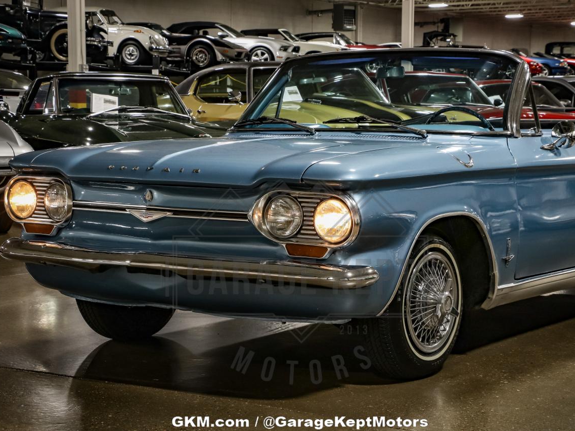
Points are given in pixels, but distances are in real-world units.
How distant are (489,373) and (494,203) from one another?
746 mm

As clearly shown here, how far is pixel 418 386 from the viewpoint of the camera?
138 inches

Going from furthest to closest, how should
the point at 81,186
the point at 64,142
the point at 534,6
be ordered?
the point at 534,6 > the point at 64,142 > the point at 81,186

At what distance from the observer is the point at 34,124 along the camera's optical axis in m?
8.45

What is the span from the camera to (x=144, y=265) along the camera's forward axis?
3300 millimetres

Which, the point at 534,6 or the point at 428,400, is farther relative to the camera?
the point at 534,6

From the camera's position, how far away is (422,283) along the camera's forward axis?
136 inches

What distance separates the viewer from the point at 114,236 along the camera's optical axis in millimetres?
3490

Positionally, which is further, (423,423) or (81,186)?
(81,186)

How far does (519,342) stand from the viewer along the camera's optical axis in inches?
169

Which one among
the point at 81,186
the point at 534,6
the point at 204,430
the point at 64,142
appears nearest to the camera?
the point at 204,430

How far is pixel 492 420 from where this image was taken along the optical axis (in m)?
3.10

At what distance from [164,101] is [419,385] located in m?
6.15

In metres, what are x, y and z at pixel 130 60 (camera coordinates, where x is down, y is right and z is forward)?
(-3.39, -3.44, 18.62)

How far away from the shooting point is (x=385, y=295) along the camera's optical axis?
3.15 metres

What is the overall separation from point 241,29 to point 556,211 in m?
26.9

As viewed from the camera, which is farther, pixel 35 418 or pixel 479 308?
pixel 479 308

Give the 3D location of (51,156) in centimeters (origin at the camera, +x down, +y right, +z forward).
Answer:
(-26, -103, 373)

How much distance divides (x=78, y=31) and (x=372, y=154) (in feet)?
35.2

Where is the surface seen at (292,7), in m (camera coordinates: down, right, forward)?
(-7.75, 0.19, 31.63)

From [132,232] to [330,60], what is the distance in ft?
5.55

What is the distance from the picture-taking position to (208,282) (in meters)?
3.25

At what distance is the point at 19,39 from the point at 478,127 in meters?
14.1
